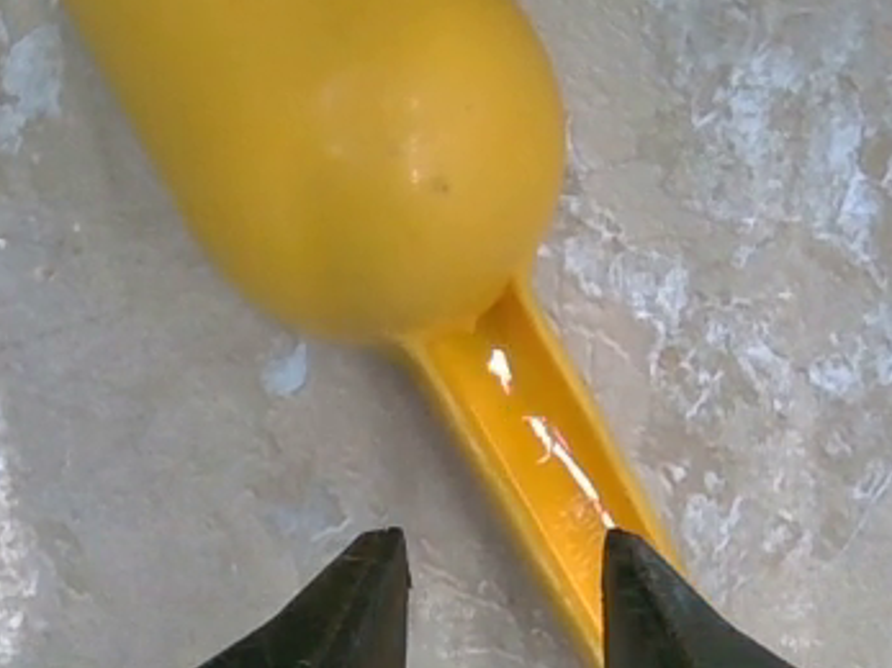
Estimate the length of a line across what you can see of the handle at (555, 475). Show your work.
True size ≈ 2.2 cm
Edges: (501, 508), (611, 442)
Size in the image = √((611 − 501)² + (508 − 442)²) = 128 px
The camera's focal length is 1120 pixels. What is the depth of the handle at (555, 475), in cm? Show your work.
Depth = focal length × true size / size in the image = 1120 × 2.2 / 128 = 19.2 cm
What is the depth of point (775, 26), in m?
0.190
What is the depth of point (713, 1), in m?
0.188
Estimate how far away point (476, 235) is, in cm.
14.7
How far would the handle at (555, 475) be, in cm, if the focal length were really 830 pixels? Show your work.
Depth = focal length × true size / size in the image = 830 × 2.2 / 128 = 14.3 cm
